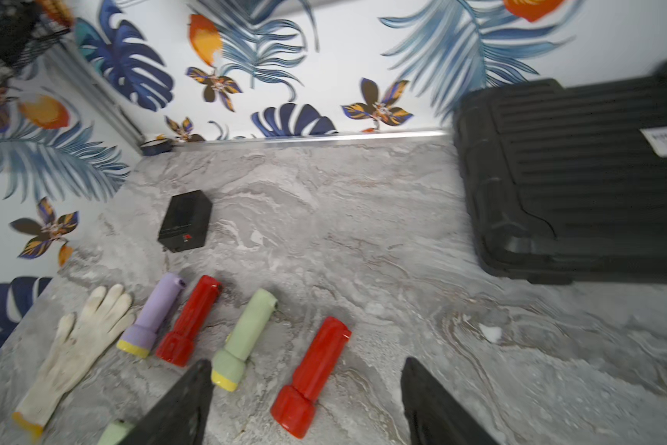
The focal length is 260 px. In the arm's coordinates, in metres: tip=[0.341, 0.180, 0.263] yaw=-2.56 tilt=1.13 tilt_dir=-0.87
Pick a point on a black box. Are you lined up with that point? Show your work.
Black box: at (184, 228)
Going straight down, the gripper lands at: (365, 419)
Error right in the image ≈ -0.283 m
Error up in the image ≈ 0.260 m
Image right, in the arm's axes = (cos(yaw), sin(yaw)) = (cos(-2.56), sin(-2.56)) = (-0.836, -0.549)
Image up, in the arm's axes = (-sin(yaw), cos(yaw)) = (0.549, -0.836)
Move = error right × image right + error up × image up = -0.283 × (-0.836, -0.549) + 0.260 × (0.549, -0.836) = (0.379, -0.062) m
New position = tip + move = (0.341, 0.180) + (0.379, -0.062) = (0.720, 0.118) m
Length of the move = √(0.379² + (-0.062)²) = 0.384 m
Lined up (within 0.02 m)? 0.384 ≥ 0.02, so no
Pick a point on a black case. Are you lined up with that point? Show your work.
Black case: at (577, 203)
Going straight down, the gripper lands at: (365, 419)
Error right in the image ≈ 0.248 m
Error up in the image ≈ 0.168 m
Image right, in the arm's axes = (cos(yaw), sin(yaw)) = (cos(-2.56), sin(-2.56)) = (-0.836, -0.549)
Image up, in the arm's axes = (-sin(yaw), cos(yaw)) = (0.549, -0.836)
Move = error right × image right + error up × image up = 0.248 × (-0.836, -0.549) + 0.168 × (0.549, -0.836) = (-0.115, -0.277) m
New position = tip + move = (0.341, 0.180) + (-0.115, -0.277) = (0.226, -0.097) m
Length of the move = √((-0.115)² + (-0.277)²) = 0.300 m
Lined up (within 0.02 m)? 0.300 ≥ 0.02, so no
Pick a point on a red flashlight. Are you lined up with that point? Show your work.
Red flashlight: at (292, 410)
Going straight down, the gripper lands at: (365, 419)
Error right in the image ≈ -0.073 m
Error up in the image ≈ 0.006 m
Image right, in the arm's axes = (cos(yaw), sin(yaw)) = (cos(-2.56), sin(-2.56)) = (-0.836, -0.549)
Image up, in the arm's axes = (-sin(yaw), cos(yaw)) = (0.549, -0.836)
Move = error right × image right + error up × image up = -0.073 × (-0.836, -0.549) + 0.006 × (0.549, -0.836) = (0.064, 0.035) m
New position = tip + move = (0.341, 0.180) + (0.064, 0.035) = (0.405, 0.215) m
Length of the move = √(0.064² + 0.035²) = 0.073 m
Lined up (within 0.02 m)? 0.073 ≥ 0.02, so no
